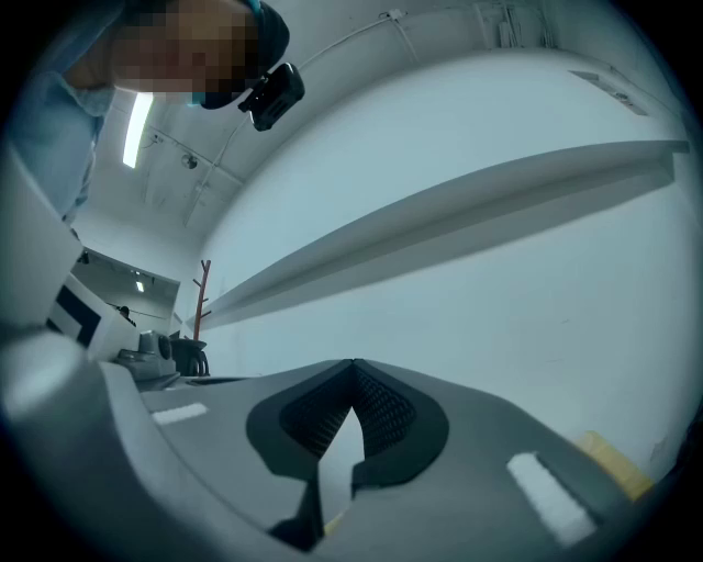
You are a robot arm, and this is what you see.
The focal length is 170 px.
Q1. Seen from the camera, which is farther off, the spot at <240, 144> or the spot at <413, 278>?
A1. the spot at <240, 144>

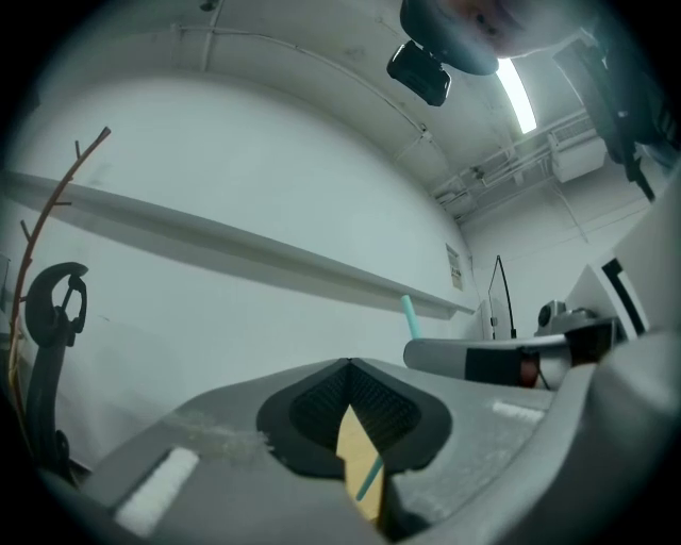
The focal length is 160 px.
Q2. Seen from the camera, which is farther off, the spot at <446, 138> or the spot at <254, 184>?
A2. the spot at <446, 138>

